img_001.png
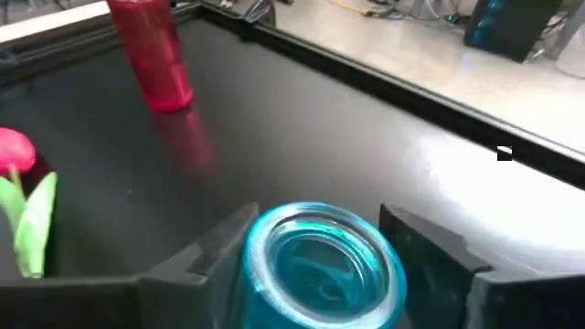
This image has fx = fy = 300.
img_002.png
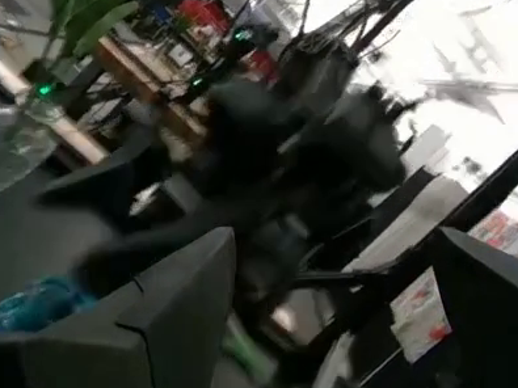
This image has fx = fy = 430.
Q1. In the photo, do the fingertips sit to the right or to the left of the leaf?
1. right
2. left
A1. 1. right

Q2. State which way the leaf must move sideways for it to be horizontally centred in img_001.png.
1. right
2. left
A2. 1. right

